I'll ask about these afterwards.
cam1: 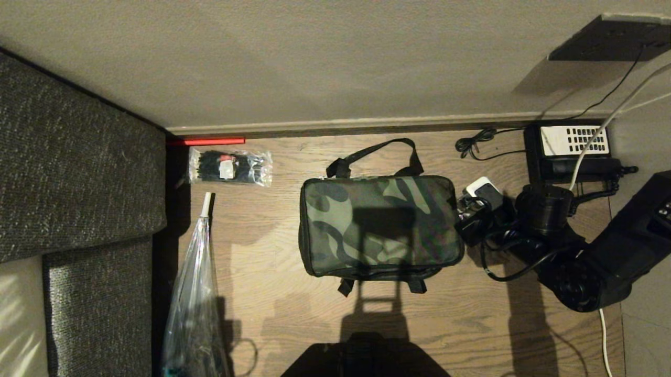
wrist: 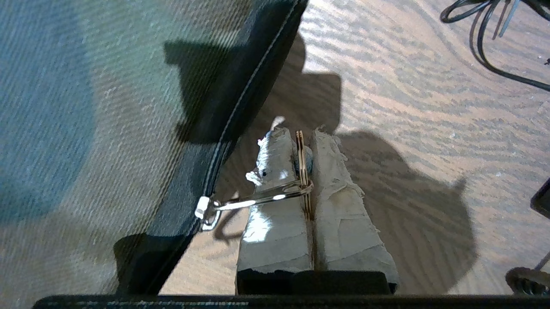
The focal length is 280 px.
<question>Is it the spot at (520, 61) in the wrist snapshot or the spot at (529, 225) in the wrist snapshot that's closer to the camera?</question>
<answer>The spot at (520, 61) in the wrist snapshot.</answer>
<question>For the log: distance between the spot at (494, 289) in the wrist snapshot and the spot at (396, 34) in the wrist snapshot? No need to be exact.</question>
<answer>Approximately 30 cm.</answer>
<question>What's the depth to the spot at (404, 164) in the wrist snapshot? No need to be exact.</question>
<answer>Approximately 27 cm.</answer>
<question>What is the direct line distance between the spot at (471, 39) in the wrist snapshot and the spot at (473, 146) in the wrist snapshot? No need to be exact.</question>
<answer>Approximately 10 cm.</answer>
